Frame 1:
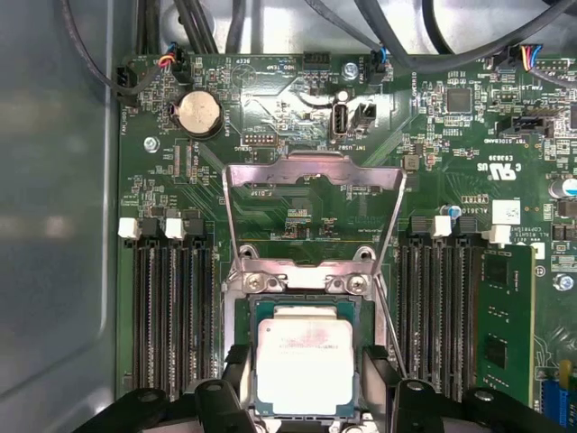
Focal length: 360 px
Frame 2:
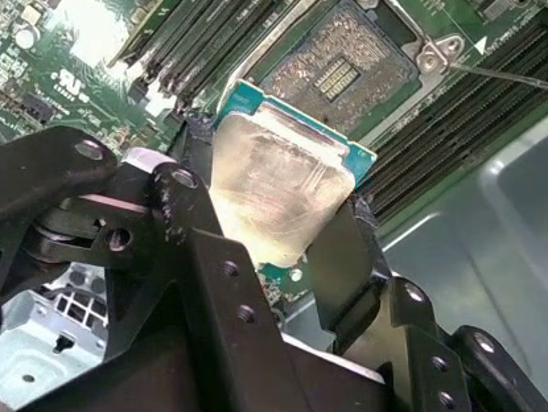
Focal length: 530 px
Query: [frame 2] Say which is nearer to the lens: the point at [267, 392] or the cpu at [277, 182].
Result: the point at [267, 392]
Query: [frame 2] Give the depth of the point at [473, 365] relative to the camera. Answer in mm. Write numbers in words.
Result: one hundred nine millimetres
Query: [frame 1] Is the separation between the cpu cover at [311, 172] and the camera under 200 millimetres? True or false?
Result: true
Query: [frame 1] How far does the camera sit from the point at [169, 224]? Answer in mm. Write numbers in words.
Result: one hundred fifty-three millimetres
